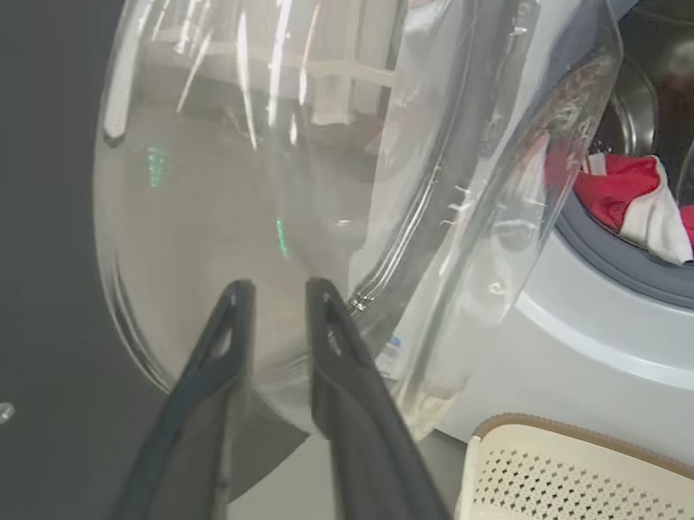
Prompt: what is distance between pixel [556, 304] and pixel [506, 426]
Measure in m. No need to be exact. Reply in plain English.
Response: 0.14 metres or so.

Prompt: How much distance separates the camera from pixel [640, 411]? Measure in m. No need to be exact. Reply in plain English.
Response: That's 0.53 metres.

Prompt: How far do you reckon pixel [479, 477] is from pixel [640, 411]? Measure in m. No need to be exact. Reply in plain English.
Response: 0.18 metres or so.

Prompt: What's the camera depth reading for pixel [501, 384]? Measure in m. No need to be exact. Reply in plain English.
Response: Approximately 0.58 metres.

Prompt: How far is pixel [607, 469] from me, looking through this camera? Measure in m. No need to be exact. Reply in plain English.
Response: I'd estimate 0.56 metres.

